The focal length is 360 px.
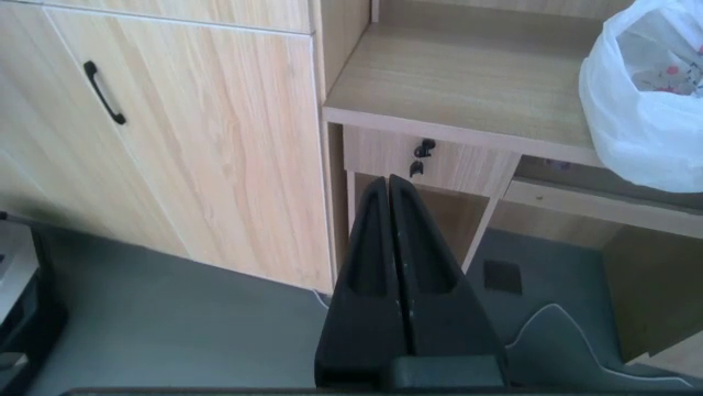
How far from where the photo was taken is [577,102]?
22.27 inches

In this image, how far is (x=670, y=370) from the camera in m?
0.933

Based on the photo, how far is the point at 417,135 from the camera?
544 mm

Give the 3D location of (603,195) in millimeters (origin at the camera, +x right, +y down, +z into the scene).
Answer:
(400, -17, 579)

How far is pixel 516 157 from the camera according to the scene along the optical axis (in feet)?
1.803

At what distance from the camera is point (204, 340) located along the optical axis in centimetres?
94.4

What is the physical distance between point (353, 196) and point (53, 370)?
88.4 centimetres

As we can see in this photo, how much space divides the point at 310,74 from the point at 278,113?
9.4 centimetres

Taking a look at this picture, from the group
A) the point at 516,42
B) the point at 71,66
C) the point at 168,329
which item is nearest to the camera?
the point at 71,66

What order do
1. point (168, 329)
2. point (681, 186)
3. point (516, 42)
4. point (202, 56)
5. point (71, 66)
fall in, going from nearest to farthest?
point (681, 186), point (202, 56), point (71, 66), point (516, 42), point (168, 329)

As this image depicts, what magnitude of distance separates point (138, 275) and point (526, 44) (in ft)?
3.756

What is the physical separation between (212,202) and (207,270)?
0.366m

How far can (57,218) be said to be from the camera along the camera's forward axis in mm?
1021

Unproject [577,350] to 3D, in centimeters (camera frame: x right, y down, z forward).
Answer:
(59.9, 38.7, 97.1)

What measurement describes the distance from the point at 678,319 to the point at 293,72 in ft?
3.022

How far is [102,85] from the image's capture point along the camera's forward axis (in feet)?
1.997

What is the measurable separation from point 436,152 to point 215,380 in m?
0.765

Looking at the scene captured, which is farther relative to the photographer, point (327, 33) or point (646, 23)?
point (646, 23)

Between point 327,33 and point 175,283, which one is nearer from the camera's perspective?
point 327,33

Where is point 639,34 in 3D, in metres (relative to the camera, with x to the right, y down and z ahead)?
(0.455, -0.273, 0.576)

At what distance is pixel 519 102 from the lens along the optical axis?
1.851 feet

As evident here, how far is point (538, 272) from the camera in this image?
110.9 cm

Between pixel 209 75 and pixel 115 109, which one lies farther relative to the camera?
pixel 115 109
